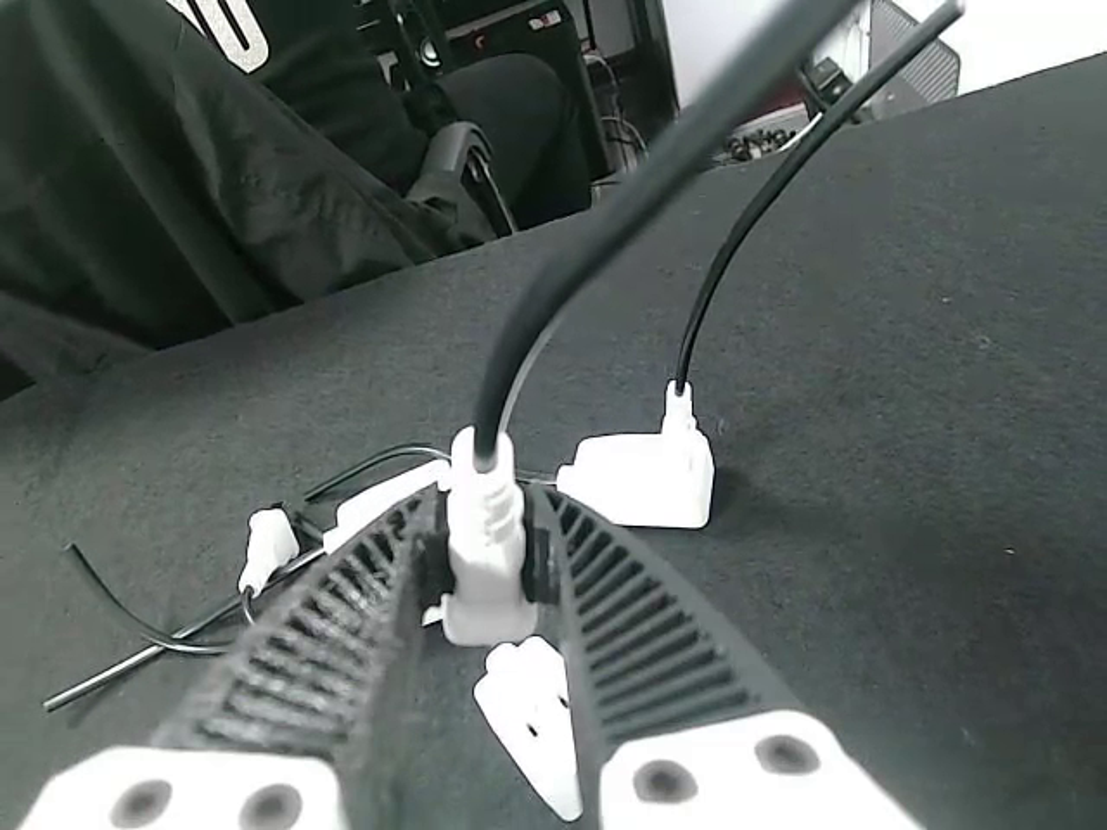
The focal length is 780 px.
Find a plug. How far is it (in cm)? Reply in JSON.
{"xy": [488, 580], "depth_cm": 12.8}
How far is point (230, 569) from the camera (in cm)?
34.4
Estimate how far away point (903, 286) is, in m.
0.312
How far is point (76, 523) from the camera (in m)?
0.404
